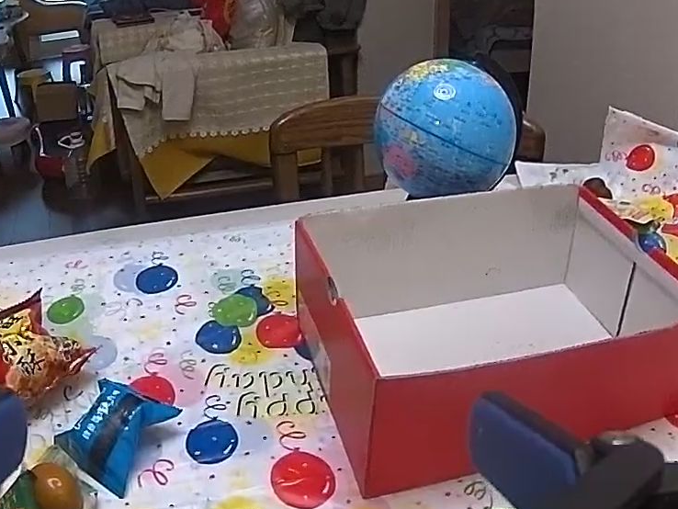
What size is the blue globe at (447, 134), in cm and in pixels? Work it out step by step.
Real size: about 12.5 cm
Opposite edges: (440, 59), (454, 194)
Apparent size = sqrt((454 - 440)^2 + (194 - 59)^2) = 136 px
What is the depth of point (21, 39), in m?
4.268
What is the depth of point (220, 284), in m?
0.674
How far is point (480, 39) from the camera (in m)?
3.440
